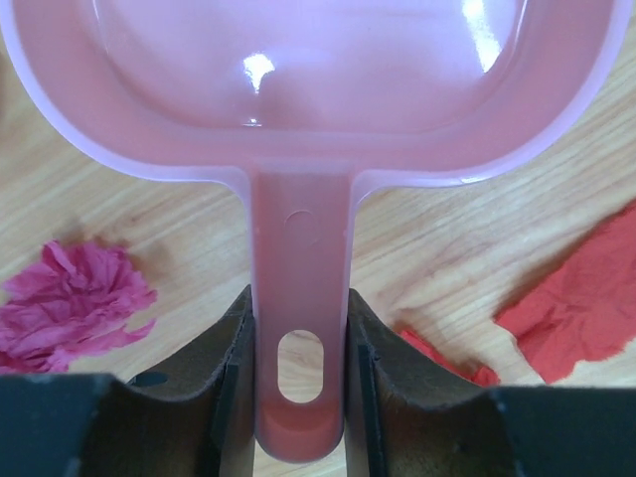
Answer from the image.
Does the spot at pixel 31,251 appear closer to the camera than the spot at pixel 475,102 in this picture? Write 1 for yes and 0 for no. 0
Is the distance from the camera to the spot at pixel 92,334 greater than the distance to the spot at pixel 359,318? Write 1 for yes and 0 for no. 1
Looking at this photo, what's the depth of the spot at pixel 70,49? The spot at pixel 70,49 appears at a camera distance of 11.1 cm.
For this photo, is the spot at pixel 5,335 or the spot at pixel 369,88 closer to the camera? The nearer to the camera, of the spot at pixel 5,335 and the spot at pixel 369,88, is the spot at pixel 369,88.
